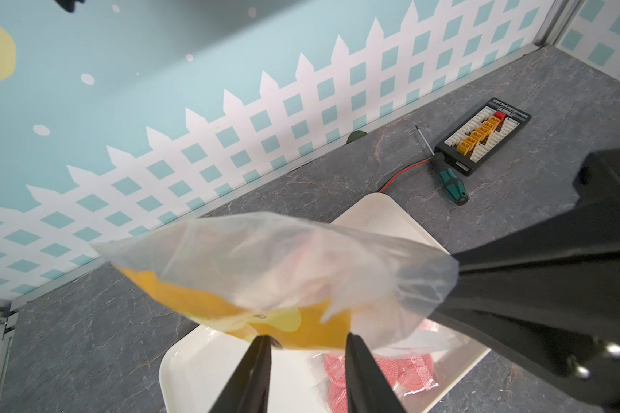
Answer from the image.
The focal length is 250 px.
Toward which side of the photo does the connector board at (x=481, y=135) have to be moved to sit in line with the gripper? left
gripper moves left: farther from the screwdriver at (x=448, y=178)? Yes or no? yes
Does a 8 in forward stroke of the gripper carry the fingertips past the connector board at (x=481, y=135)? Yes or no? no
